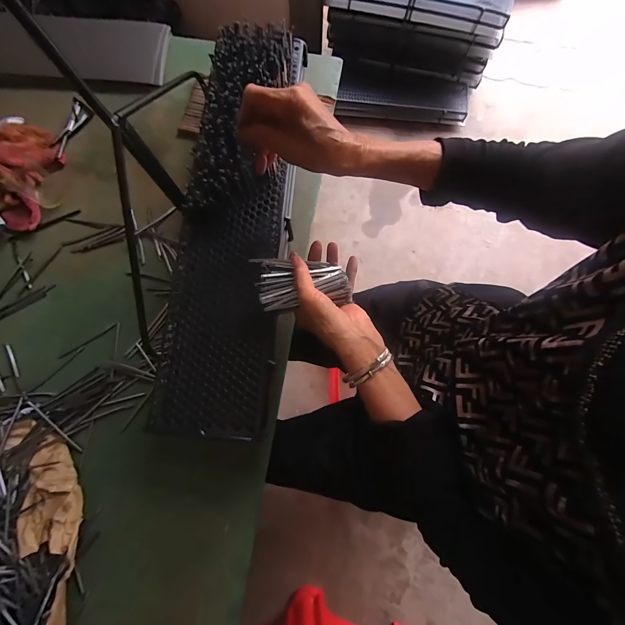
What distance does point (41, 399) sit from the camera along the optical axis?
0.445 meters

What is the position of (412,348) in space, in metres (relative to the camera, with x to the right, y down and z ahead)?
(0.143, 0.052, 0.425)

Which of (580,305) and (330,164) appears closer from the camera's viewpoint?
(580,305)

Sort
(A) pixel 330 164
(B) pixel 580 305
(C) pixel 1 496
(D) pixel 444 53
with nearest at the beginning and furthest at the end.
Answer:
(B) pixel 580 305 → (A) pixel 330 164 → (C) pixel 1 496 → (D) pixel 444 53

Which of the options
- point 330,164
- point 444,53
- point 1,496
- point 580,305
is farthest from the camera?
point 444,53

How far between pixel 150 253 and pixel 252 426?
0.334 meters

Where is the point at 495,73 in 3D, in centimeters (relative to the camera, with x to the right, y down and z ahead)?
(88.1, -115.2, 143.4)

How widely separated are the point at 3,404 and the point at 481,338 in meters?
0.657

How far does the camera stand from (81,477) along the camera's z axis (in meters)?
0.425

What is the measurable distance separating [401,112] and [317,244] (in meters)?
1.121

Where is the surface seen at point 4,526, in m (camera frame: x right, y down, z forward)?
(-0.404, 0.281, 0.391)

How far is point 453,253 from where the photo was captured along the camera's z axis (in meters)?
1.146

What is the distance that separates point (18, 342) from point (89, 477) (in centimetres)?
24.0

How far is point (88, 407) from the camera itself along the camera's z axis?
0.444 meters

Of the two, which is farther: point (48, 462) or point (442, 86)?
point (442, 86)

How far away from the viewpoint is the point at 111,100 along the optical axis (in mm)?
556

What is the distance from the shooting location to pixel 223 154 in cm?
39.4

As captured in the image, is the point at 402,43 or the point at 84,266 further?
the point at 402,43

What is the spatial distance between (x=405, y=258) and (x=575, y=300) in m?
0.979

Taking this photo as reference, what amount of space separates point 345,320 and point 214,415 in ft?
0.661

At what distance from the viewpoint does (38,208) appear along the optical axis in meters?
0.497

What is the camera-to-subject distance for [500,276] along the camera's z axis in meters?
1.177

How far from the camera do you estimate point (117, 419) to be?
445 millimetres
